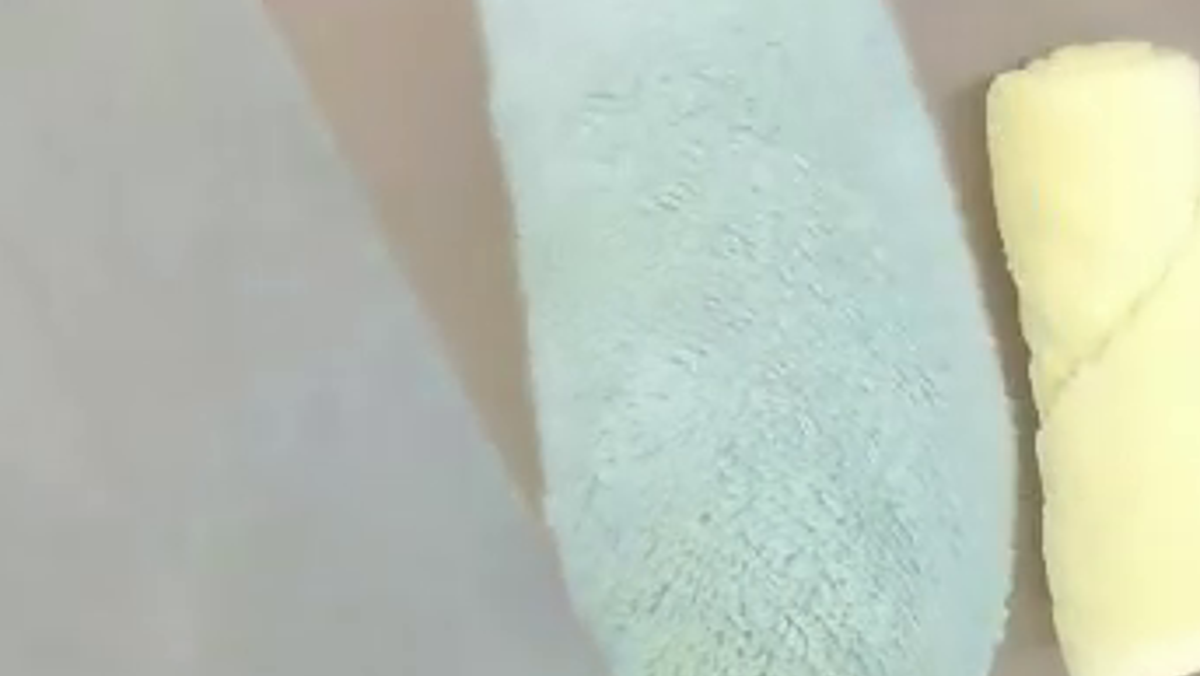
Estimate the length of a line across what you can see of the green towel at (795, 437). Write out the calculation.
Real span ≈ 5.6 cm
Opposite edges: (548, 501), (1002, 385)
Apparent span = sqrt((1002 - 548)^2 + (501 - 385)^2) = 469 px
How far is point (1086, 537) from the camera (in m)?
0.43
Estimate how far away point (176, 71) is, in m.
1.37
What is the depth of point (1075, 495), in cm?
42.9
